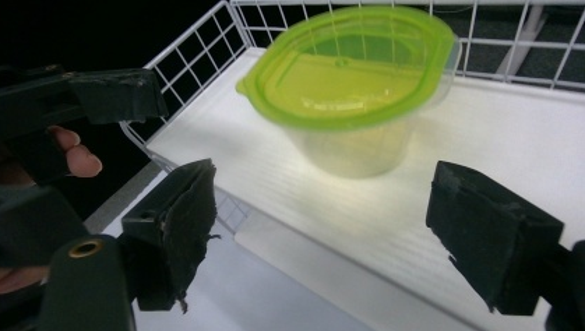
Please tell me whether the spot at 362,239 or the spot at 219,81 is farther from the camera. Seen from the camera, of the spot at 362,239 and the spot at 219,81 the further one is the spot at 219,81.
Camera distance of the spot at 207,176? In this image, the depth of the spot at 207,176 is roughly 88 mm.
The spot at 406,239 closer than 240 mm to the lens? yes
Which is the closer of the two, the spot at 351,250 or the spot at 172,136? In the depth comparison of the spot at 351,250 and the spot at 172,136, the closer one is the spot at 351,250.
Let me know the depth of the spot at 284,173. From where the picture was taken, the spot at 284,173 is about 206 mm away.
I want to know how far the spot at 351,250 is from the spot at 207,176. The vector from the spot at 351,250 to the spot at 207,176 has a length of 101 mm.
